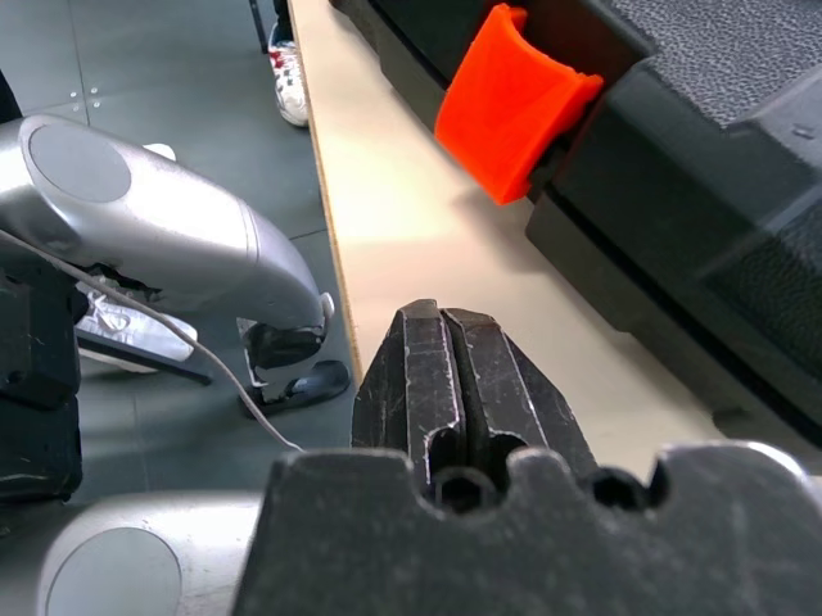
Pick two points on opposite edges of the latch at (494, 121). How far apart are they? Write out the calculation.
Real span ≈ 3.5 cm
Endpoints: (462, 167), (543, 53)
Span in the image = √((543 - 462)² + (167 - 53)²) = 140 px
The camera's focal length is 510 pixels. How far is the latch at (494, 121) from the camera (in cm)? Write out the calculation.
Depth = focal length · real span / span in the image = 510 · 3.5 / 140 = 12.8 cm
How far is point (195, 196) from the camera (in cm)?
36.3
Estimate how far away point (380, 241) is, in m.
0.15
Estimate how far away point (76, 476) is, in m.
0.24
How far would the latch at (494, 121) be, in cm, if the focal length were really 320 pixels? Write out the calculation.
Depth = focal length · real span / span in the image = 320 · 3.5 / 140 = 8.0 cm
